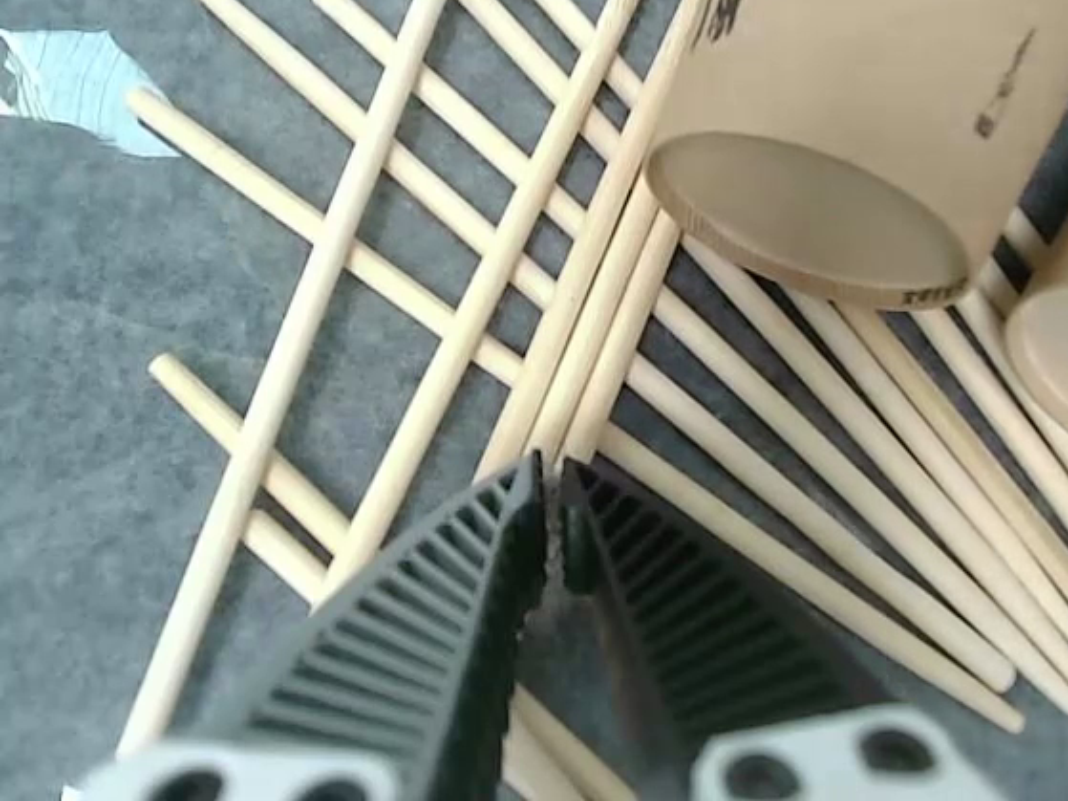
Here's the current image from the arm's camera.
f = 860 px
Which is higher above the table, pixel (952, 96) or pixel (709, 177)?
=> Pixel (952, 96).
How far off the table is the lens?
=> 6.0 inches.
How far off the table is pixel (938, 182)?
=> 2.2 inches.
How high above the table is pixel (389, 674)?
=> 2.3 inches.
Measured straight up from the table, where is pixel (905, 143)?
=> 2.3 inches.
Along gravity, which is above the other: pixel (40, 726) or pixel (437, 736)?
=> Pixel (437, 736).
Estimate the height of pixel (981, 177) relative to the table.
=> 2.2 inches.
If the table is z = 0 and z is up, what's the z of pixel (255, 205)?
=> 0.0 inches.
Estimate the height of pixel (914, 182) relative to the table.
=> 2.2 inches.
